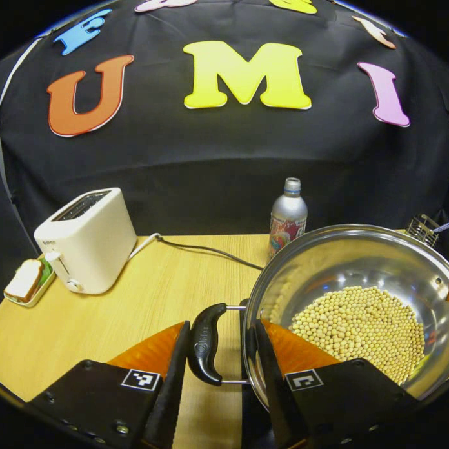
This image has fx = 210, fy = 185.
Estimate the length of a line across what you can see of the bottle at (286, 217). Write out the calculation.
Actual size ≈ 5.7 cm
Edges: (270, 216), (306, 219)
Size in pixels = √((306 − 270)² + (219 − 216)²) = 36 px
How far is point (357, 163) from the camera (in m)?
0.485
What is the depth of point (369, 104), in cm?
38.1
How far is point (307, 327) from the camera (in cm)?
18.8
